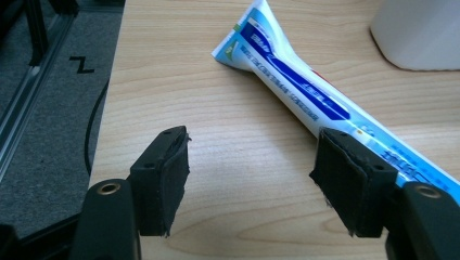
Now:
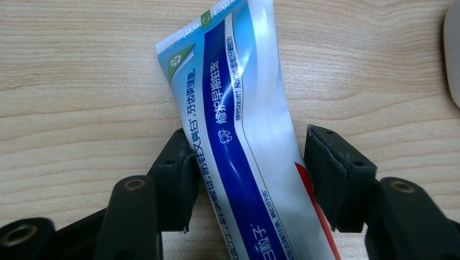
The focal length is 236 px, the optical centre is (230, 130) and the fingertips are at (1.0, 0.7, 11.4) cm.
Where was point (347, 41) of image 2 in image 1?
[323, 39]
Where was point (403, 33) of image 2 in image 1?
[351, 35]
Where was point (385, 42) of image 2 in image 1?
[343, 39]
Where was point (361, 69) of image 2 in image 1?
[334, 51]
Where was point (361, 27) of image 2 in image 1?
[329, 34]
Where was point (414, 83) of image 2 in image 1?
[365, 56]
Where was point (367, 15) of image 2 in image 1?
[330, 29]
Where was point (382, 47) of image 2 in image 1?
[342, 41]
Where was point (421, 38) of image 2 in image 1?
[361, 37]
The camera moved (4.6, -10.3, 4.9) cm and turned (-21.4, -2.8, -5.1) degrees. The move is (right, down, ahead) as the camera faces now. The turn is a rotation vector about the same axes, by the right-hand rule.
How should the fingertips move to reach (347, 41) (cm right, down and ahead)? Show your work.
Same point in image 1: (323, 39)
Lens distortion: small
Corrected for the turn = (323, 39) rotated by (21.4, 2.8, 5.1) degrees = (378, -77)
Shift in y = -77 - 41 = -118 px
Pixels from centre = -77 - 130 = -207 px
Depth = (focal length · move down - pixels from centre · move ahead) / shift = (236 · (-10.3) - (-207) · 4.9) / (-118) = (-2430.8 - (-1014.3)) / (-118) = -1416.5 / (-118) = 12.0 cm
Right of the camera = (x - centre x) · depth / focal length = (347 - 230) · 12.0 / 236 = 5.9 cm
Down from the camera = (y - centre y) · depth / focal length = (41 - 130) · 12.0 / 236 = -4.5 cm
Offset = (right, down, depth) - fingertips = (5.9, -4.5, 12.0) - (1.0, 0.7, 11.4) = (4.9, -5.2, 0.6) cm
Between the fingers? no
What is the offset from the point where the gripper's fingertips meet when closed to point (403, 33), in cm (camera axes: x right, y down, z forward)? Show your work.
Same point in image 1: (351, 35)
Lens distortion: small
Corrected for the turn = (351, 35) rotated by (21.4, 2.8, 5.1) degrees = (416, -81)
Shift in y = -81 - 33 = -114 px
Pixels from centre = -81 - 130 = -211 px
Depth = (focal length · move down - pixels from centre · move ahead) / shift = (236 · (-10.3) - (-211) · 4.9) / (-114) = (-2430.8 - (-1033.9)) / (-114) = -1396.9 / (-114) = 12.3 cm
Right of the camera = (x - centre x) · depth / focal length = (403 - 230) · 12.3 / 236 = 9.0 cm
Down from the camera = (y - centre y) · depth / focal length = (33 - 130) · 12.3 / 236 = -5.1 cm
Offset = (right, down, depth) - fingertips = (9.0, -5.1, 12.3) - (1.0, 0.7, 11.4) = (8.0, -5.8, 0.9) cm
Between the fingers? no
